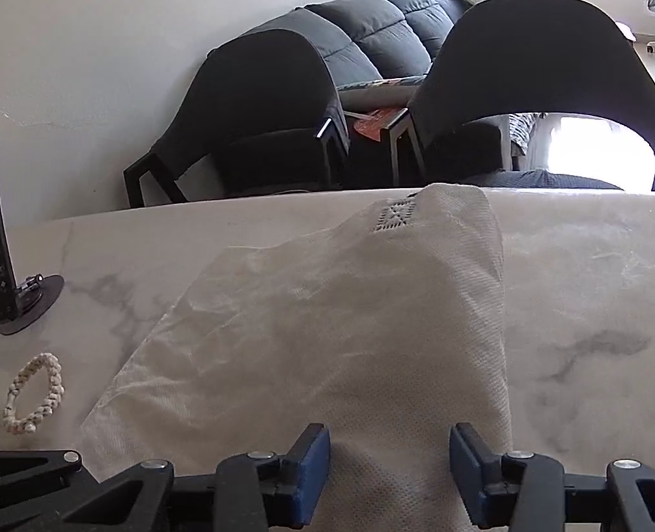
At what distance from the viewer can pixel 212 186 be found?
138.4 centimetres

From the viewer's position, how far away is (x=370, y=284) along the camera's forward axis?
7.07 inches

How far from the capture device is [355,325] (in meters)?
0.170

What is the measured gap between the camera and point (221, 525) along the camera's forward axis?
68 millimetres

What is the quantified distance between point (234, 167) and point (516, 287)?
46.15 inches

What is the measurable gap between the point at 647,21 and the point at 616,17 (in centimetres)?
30.8

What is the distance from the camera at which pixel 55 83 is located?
903 mm

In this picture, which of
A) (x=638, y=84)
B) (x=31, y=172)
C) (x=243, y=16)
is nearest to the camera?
(x=638, y=84)

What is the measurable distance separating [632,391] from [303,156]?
3.557ft

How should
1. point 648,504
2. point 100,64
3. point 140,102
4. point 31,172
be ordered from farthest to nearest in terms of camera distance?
point 140,102 > point 100,64 > point 31,172 > point 648,504

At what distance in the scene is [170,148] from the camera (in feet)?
3.768

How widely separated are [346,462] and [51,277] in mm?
445

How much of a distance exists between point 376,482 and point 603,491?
6.9cm

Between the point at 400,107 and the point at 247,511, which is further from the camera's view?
the point at 400,107

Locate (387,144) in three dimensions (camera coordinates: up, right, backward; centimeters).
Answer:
(21.0, 9.8, -81.5)

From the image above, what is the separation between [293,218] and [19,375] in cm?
25.0

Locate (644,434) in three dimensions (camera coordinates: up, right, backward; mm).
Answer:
(-68, 132, -163)

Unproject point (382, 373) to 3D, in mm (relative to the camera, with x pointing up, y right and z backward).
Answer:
(-33, 17, -148)

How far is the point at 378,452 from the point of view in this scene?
13.4 cm

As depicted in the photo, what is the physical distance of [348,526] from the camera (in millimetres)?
123

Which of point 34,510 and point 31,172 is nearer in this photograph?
point 34,510

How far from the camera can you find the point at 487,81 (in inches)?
34.87
